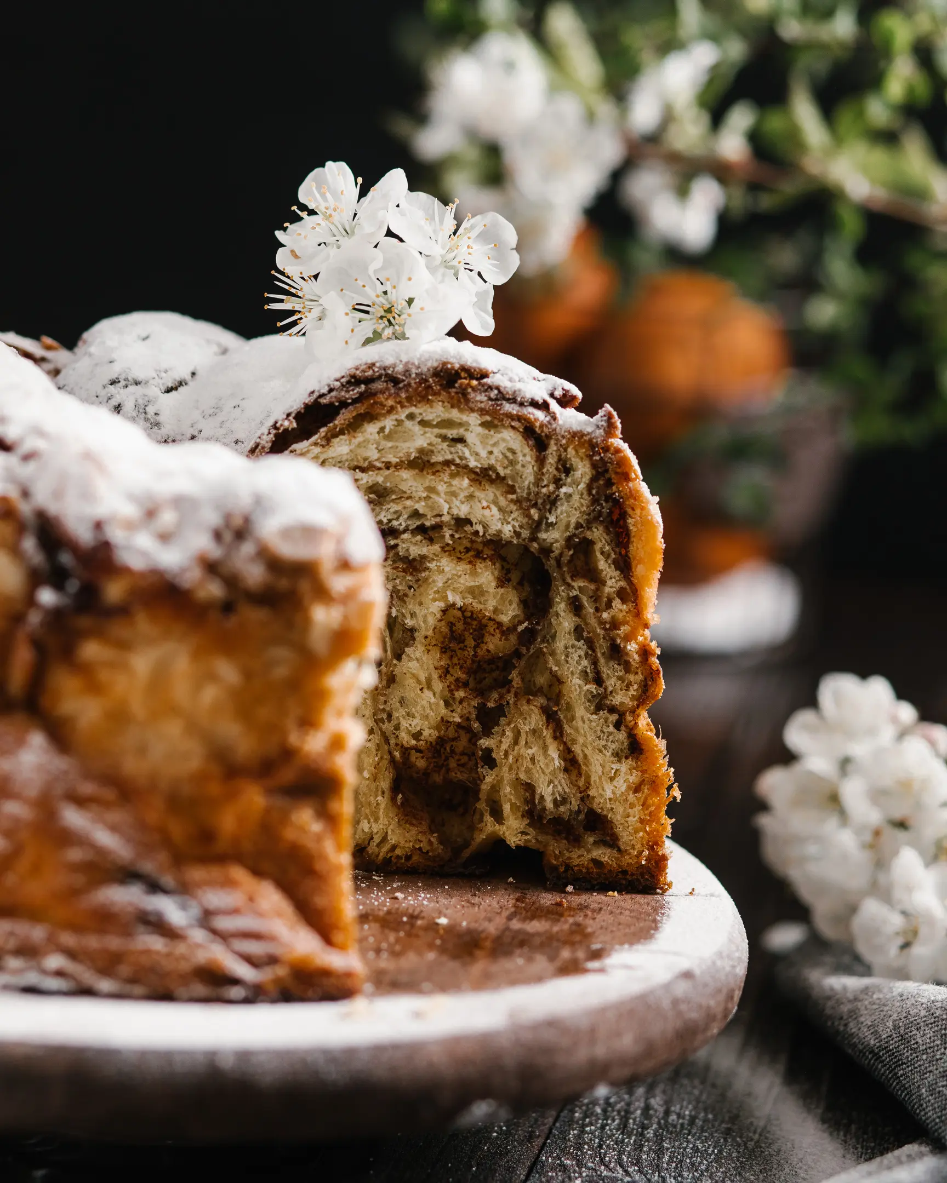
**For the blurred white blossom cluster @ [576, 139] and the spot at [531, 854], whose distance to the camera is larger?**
The more distant is the blurred white blossom cluster @ [576, 139].

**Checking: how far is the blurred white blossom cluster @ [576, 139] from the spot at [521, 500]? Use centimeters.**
Roughly 29.9 centimeters in a straight line.

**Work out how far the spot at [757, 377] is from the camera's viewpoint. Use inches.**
Roughly 34.5 inches.

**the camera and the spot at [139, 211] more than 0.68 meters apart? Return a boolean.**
True

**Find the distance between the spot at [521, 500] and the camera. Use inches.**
16.3 inches from the camera.

